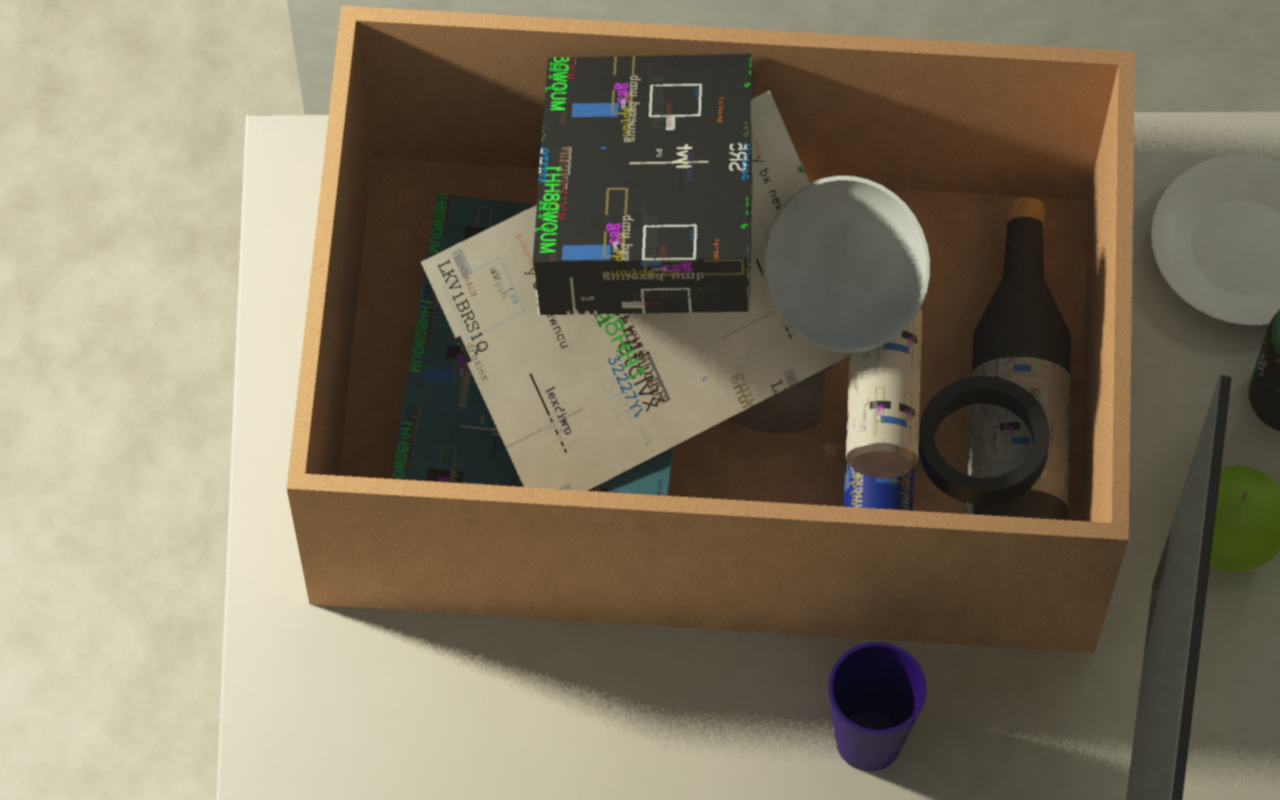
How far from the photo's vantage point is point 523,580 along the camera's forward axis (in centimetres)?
289.1

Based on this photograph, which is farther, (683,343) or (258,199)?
(258,199)

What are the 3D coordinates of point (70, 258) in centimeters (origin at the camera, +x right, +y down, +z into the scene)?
(-59.8, -14.9, 407.3)

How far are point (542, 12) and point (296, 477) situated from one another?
3.319 feet

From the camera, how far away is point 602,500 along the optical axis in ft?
9.055

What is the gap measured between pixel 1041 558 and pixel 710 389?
0.295 metres

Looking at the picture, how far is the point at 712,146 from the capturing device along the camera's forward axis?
2862mm

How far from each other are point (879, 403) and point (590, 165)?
0.276 metres

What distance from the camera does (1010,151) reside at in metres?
3.045

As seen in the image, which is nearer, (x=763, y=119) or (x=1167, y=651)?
(x=1167, y=651)

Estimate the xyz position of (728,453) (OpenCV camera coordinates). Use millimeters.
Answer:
(69, 42, 3014)

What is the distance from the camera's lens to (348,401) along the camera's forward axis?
303.2 centimetres

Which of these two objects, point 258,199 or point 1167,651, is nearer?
point 1167,651

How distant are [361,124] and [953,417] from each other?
515mm

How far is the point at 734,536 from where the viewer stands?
278.9 cm

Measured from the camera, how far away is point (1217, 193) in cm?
310.6

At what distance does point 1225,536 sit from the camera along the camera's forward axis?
2.918m

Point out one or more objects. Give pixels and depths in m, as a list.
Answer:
- bottle (1028, 359): 2.965 m
- can (885, 406): 2.861 m
